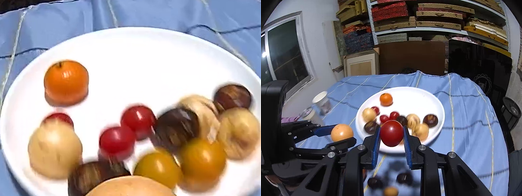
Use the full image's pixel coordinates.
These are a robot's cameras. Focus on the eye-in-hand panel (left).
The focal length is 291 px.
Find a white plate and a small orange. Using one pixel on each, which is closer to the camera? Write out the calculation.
White plate: pixel (148, 48), depth ≈ 33.6 cm
Small orange: pixel (66, 81), depth ≈ 26.8 cm
Depths: 26.8 < 33.6
Closer to the camera: small orange
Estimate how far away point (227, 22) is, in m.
0.425
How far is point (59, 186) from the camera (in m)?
0.211
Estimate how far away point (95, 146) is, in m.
0.256
